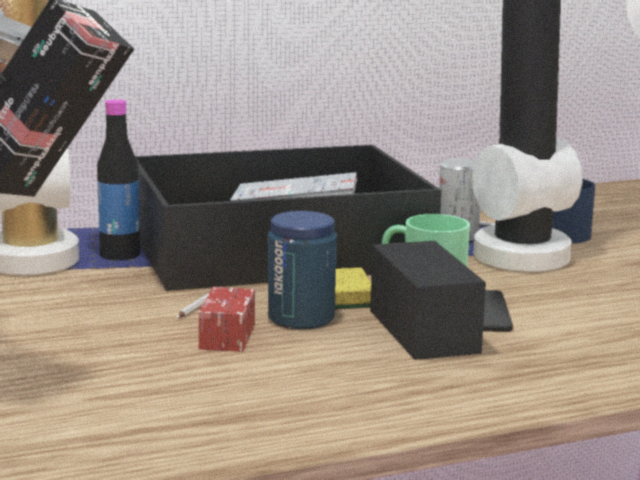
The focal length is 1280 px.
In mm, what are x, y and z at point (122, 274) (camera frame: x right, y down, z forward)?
(-281, 49, 1821)

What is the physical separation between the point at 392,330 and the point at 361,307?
4.18 inches

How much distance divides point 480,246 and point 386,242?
16.3cm

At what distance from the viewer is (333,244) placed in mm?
1612

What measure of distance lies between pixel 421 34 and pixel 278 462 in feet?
4.69

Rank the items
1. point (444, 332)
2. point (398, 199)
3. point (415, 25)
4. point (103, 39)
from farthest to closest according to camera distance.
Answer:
point (415, 25)
point (398, 199)
point (444, 332)
point (103, 39)

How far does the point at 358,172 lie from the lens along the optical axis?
6.900 ft

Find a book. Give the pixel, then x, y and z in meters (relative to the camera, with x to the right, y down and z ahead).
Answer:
[298, 187], at (-0.032, -0.078, 1.903)

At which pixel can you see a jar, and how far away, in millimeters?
[302, 270], 1596 millimeters

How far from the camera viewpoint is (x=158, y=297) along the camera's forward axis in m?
1.73

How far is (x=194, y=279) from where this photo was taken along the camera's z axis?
1760 mm

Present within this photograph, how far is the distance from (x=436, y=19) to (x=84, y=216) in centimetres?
79.3

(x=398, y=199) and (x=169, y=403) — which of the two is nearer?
(x=169, y=403)

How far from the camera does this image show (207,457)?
1281 millimetres

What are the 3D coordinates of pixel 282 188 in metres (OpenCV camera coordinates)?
(-0.056, -0.077, 1.909)

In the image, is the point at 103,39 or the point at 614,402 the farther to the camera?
the point at 614,402

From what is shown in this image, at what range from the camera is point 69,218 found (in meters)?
2.36

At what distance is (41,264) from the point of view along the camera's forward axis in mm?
1800

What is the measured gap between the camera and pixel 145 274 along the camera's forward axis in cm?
182.3
